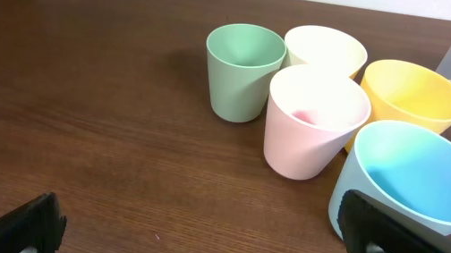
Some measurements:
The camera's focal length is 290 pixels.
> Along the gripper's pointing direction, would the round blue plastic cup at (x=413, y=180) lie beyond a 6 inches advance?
No.
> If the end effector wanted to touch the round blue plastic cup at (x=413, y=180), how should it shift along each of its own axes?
6.3 inches to the right, 3.0 inches down and 4.0 inches forward.
